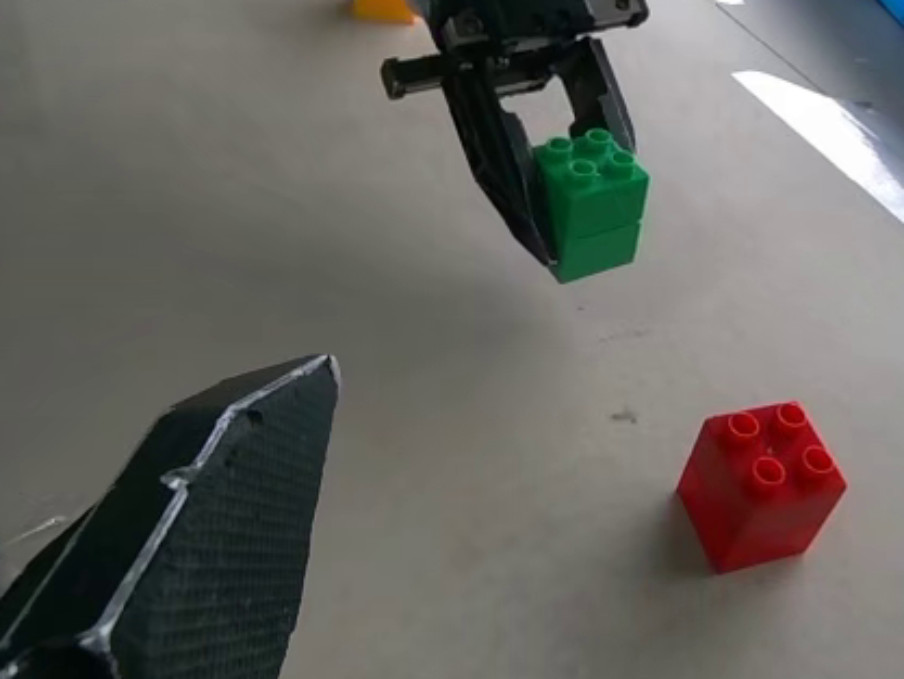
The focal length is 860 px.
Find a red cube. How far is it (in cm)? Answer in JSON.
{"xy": [759, 489], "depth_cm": 21.5}
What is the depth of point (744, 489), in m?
0.219
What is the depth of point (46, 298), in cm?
27.5
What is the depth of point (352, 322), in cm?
28.3
